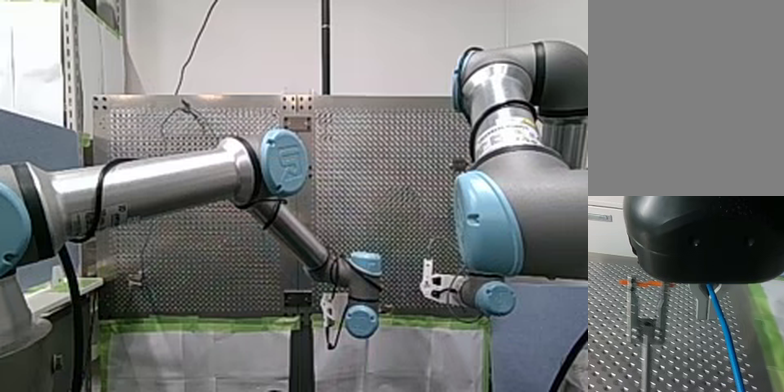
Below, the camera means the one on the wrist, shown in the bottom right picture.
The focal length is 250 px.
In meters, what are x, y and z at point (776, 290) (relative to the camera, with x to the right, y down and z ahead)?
(0.215, -0.009, 0.591)

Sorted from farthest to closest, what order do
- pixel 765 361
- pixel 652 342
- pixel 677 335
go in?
pixel 677 335
pixel 765 361
pixel 652 342

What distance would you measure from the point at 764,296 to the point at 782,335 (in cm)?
14.4

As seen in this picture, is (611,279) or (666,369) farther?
(611,279)

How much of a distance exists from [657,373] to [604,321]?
14.2 cm

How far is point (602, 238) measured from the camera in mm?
1114

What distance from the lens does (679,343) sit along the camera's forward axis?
37.7 centimetres

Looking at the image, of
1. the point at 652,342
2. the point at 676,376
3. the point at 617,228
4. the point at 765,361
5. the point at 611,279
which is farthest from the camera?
the point at 617,228

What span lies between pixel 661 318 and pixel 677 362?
6.11 inches

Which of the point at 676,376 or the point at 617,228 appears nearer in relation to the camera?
the point at 676,376

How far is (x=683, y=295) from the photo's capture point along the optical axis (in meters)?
0.52

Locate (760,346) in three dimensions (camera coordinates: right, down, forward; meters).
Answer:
(0.119, 0.084, 0.392)

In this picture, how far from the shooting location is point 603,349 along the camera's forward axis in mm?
349

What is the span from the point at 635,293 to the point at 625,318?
239 mm

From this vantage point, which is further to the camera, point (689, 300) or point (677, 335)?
point (689, 300)

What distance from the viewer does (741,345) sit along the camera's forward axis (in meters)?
0.39

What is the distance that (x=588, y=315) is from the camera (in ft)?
1.36

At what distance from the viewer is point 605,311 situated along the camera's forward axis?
0.43 m

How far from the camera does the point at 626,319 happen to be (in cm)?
41.7

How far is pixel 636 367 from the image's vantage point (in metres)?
0.33

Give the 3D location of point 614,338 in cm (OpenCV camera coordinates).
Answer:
(-10.7, 6.7, 37.2)

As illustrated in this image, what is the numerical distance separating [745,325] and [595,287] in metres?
0.30

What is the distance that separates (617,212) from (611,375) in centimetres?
89.9
